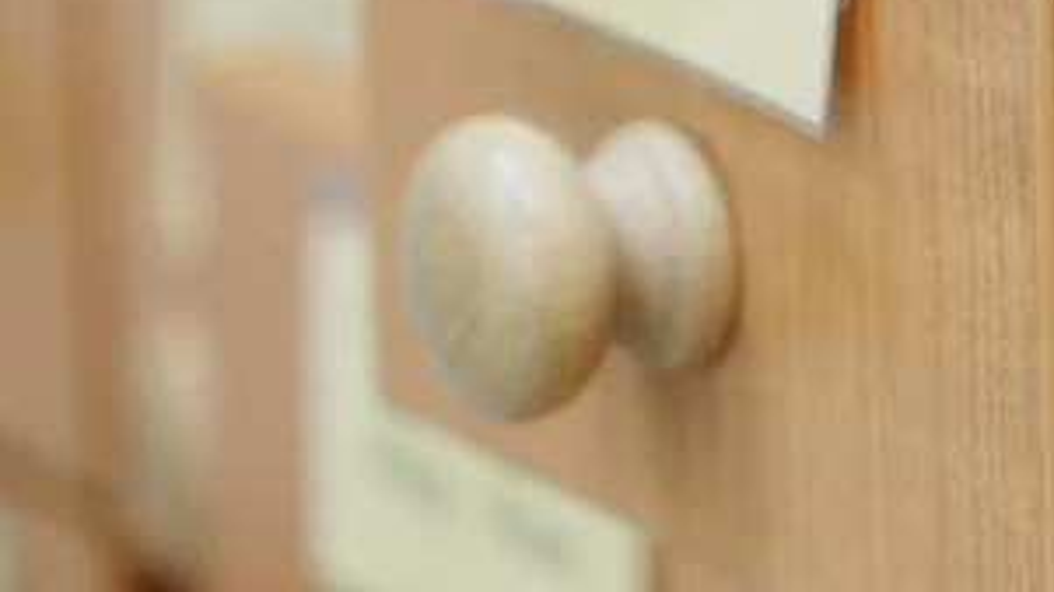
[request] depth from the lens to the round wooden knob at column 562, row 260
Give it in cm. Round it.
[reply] I'd estimate 74 centimetres.
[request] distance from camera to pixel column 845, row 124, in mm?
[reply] 730 millimetres or so.
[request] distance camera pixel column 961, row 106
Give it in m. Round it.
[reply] Pixel column 961, row 106 sits about 0.71 metres away.
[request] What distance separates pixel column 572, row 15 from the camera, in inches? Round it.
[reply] The depth is 31 inches.
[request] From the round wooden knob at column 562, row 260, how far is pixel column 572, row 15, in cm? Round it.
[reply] roughly 5 centimetres
